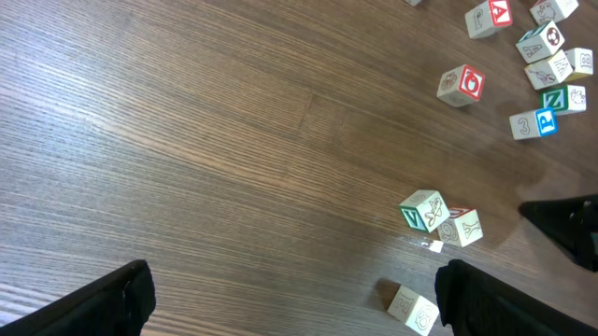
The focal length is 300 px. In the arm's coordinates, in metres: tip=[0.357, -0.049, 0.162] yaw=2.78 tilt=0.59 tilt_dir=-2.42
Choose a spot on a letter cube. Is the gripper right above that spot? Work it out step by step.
Letter cube: pixel (540, 42)
Going straight down, the gripper lands at: (236, 219)
Offset right in the picture ≈ 0.339 m
Offset up in the picture ≈ 0.198 m
Picture right, in the arm's axes = (cos(yaw), sin(yaw)) = (cos(2.78), sin(2.78)) = (-0.935, 0.354)
Picture up, in the arm's axes = (-sin(yaw), cos(yaw)) = (-0.354, -0.935)
Move = offset right * picture right + offset up * picture up = 0.339 * (-0.935, 0.354) + 0.198 * (-0.354, -0.935) = (-0.387, -0.065) m
Goal = tip + move = (0.357, -0.049) + (-0.387, -0.065) = (-0.030, -0.114) m
Distance to move = sqrt((-0.387)^2 + (-0.065)^2) = 0.392 m
Lined up (within 0.02 m)? 0.392 >= 0.02, so no
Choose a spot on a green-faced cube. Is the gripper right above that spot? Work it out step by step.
Green-faced cube: pixel (563, 98)
Going straight down, the gripper lands at: (236, 219)
Offset right in the picture ≈ 0.374 m
Offset up in the picture ≈ 0.135 m
Picture right, in the arm's axes = (cos(yaw), sin(yaw)) = (cos(2.78), sin(2.78)) = (-0.935, 0.354)
Picture up, in the arm's axes = (-sin(yaw), cos(yaw)) = (-0.354, -0.935)
Move = offset right * picture right + offset up * picture up = 0.374 * (-0.935, 0.354) + 0.135 * (-0.354, -0.935) = (-0.397, 0.006) m
Goal = tip + move = (0.357, -0.049) + (-0.397, 0.006) = (-0.040, -0.043) m
Distance to move = sqrt((-0.397)^2 + 0.006^2) = 0.397 m
Lined up (within 0.02 m)? 0.397 >= 0.02, so no
